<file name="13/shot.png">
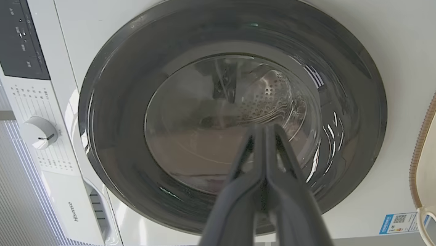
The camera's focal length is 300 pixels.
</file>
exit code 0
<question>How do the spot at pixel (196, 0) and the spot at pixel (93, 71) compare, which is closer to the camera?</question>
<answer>spot at pixel (196, 0)</answer>
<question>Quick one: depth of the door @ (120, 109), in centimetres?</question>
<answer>46.0</answer>
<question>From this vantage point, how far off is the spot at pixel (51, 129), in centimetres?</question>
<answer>51.9</answer>
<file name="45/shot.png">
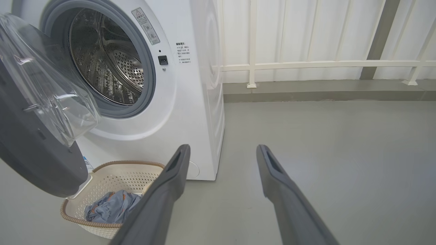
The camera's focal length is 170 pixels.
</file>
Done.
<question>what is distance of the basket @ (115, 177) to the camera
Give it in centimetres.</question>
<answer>59.4</answer>
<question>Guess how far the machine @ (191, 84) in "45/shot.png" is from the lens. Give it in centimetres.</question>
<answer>42.0</answer>
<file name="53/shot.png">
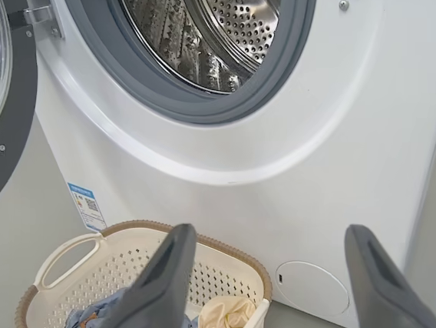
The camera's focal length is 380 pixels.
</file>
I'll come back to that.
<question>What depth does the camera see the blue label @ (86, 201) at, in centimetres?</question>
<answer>68.3</answer>
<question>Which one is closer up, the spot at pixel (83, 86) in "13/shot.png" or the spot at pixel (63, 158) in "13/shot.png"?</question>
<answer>spot at pixel (83, 86) in "13/shot.png"</answer>
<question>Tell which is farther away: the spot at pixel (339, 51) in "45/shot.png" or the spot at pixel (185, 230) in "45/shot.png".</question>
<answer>spot at pixel (339, 51) in "45/shot.png"</answer>
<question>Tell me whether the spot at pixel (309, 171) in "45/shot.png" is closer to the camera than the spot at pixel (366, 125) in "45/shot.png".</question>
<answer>Yes</answer>
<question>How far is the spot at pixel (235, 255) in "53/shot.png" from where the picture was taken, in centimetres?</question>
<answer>49.4</answer>
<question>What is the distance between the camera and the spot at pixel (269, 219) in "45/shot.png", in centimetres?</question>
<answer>49.2</answer>
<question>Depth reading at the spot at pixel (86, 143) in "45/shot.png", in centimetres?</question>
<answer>58.5</answer>
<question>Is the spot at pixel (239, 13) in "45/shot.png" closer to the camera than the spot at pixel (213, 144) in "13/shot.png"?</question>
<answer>No</answer>
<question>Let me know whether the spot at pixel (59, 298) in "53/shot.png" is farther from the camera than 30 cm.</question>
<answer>Yes</answer>
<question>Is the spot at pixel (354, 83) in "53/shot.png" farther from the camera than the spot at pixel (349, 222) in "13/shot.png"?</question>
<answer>No</answer>
